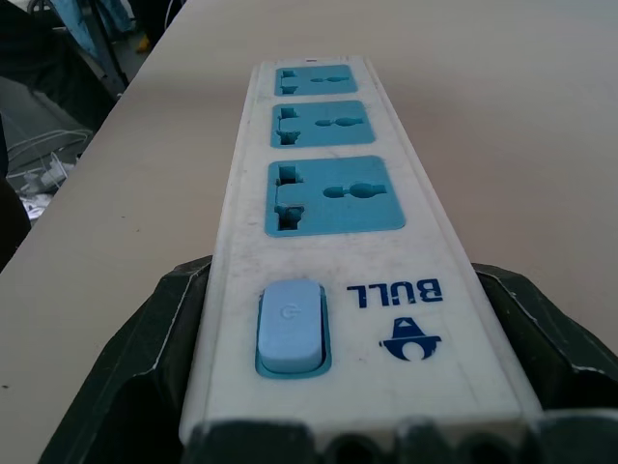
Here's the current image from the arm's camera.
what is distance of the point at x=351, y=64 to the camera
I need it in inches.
~6.5 inches.
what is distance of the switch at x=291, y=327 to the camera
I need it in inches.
~2.6 inches.
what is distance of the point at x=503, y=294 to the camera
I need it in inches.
~2.9 inches.
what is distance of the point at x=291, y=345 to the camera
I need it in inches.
~2.5 inches.
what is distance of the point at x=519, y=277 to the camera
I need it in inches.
~3.1 inches.
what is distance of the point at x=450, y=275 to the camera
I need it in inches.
~2.9 inches.
